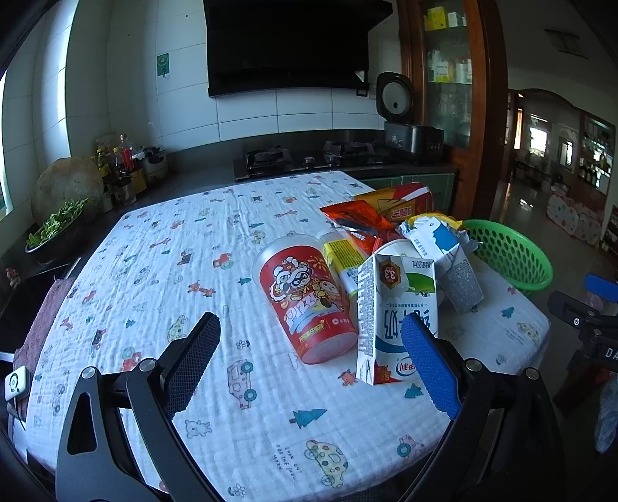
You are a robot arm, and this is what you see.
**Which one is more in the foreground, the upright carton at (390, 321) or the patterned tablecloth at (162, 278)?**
The upright carton.

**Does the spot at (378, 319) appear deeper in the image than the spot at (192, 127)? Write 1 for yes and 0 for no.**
0

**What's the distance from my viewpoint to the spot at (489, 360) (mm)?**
About 188mm from the camera.

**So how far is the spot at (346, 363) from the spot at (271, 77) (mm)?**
Estimated: 1294mm.

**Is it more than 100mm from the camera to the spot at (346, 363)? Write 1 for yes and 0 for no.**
1

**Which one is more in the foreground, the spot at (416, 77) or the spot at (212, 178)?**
Pretty sure it's the spot at (212, 178).

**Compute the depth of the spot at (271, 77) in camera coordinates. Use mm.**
The spot at (271, 77) sits about 996mm away.

